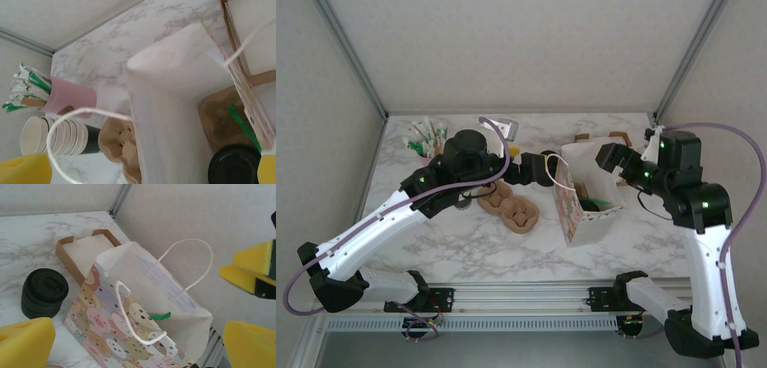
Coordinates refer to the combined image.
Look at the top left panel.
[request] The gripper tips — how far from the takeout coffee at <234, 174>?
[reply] 223 millimeters from the fingertips.
